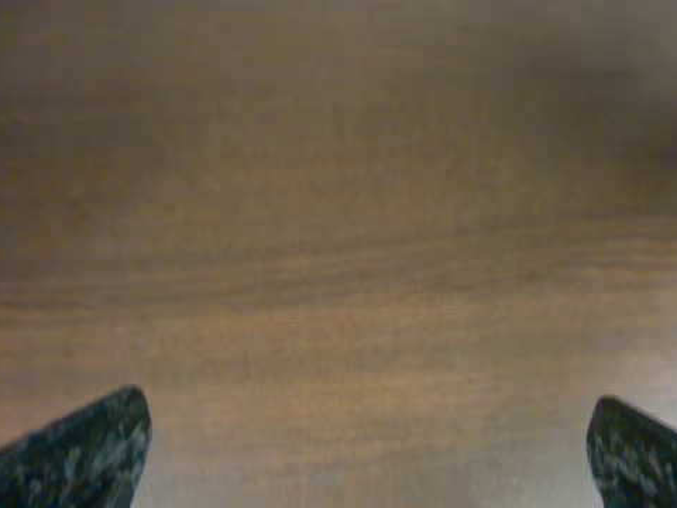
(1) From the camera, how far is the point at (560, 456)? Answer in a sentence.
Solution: The point at (560, 456) sits about 28.9 cm away.
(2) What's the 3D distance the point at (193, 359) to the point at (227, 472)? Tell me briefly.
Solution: Best guess: 7.5 cm.
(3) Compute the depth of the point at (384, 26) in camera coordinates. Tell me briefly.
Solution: 36.4 cm or so.
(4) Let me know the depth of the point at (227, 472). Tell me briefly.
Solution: About 29.6 cm.
